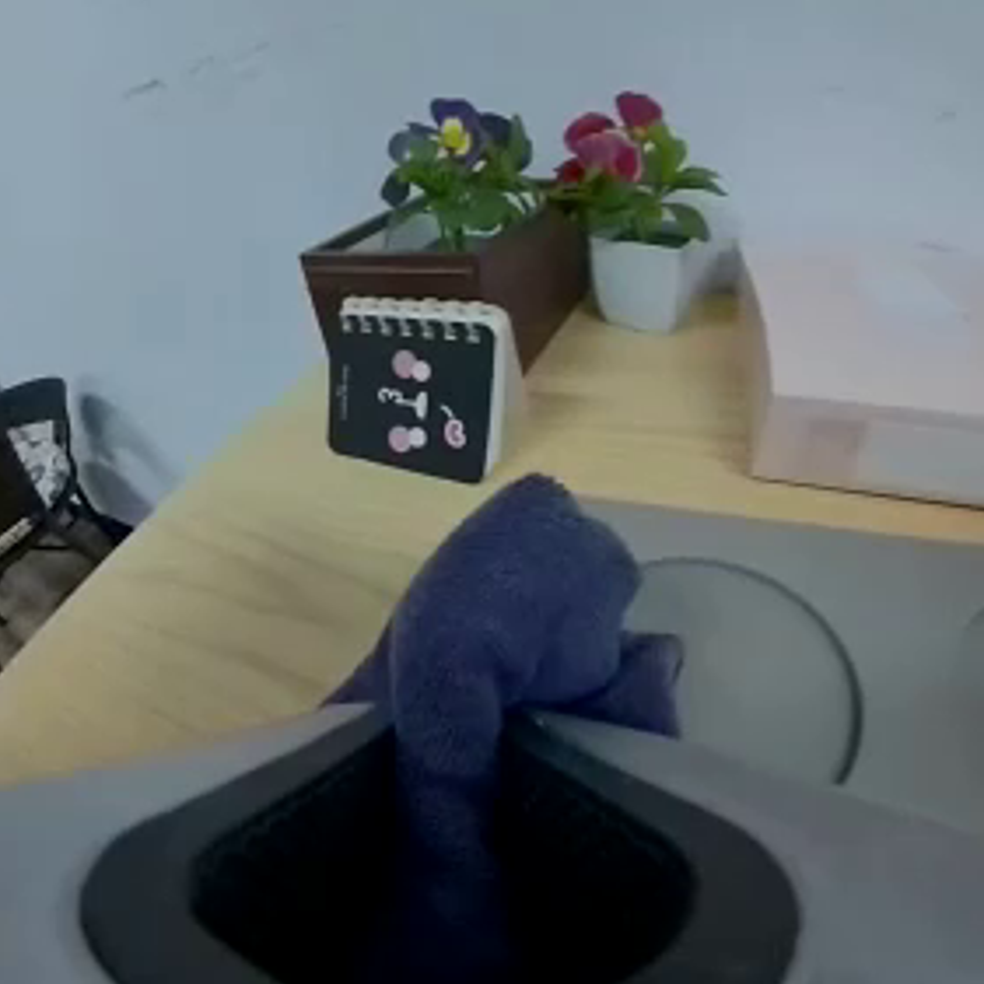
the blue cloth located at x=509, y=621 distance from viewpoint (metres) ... 0.10
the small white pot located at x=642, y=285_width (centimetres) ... 7
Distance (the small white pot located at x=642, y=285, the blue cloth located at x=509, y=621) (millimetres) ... 308
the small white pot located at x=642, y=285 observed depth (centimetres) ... 34
